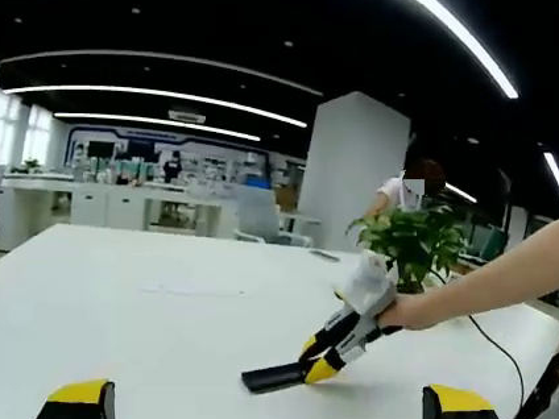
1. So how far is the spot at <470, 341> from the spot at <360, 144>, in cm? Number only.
252.0
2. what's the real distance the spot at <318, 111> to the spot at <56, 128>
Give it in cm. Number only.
421.9
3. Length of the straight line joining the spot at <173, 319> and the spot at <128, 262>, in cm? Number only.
31.5
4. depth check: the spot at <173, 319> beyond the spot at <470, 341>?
no
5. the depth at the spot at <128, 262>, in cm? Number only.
68.0
